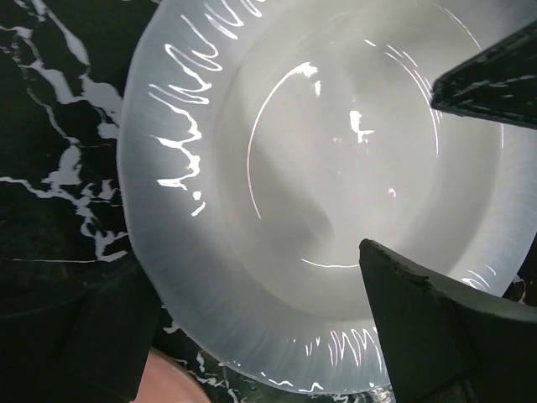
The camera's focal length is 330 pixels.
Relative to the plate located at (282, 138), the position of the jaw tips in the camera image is lower.
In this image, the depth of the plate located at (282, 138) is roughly 150 millimeters.
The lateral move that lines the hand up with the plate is 7 millimeters to the right.
